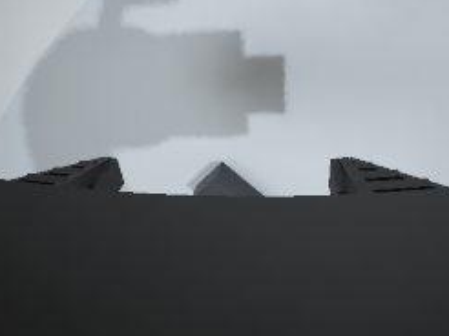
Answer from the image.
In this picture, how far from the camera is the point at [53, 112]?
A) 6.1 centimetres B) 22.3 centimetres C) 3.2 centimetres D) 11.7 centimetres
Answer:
B
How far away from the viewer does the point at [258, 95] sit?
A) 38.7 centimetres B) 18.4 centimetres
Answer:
B
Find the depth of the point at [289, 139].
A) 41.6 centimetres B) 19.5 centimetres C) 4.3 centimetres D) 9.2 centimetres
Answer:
B
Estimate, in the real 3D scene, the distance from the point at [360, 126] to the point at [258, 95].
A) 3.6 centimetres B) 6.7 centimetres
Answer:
B
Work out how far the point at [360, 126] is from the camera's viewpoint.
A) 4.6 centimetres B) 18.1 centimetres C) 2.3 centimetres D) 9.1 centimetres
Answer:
B
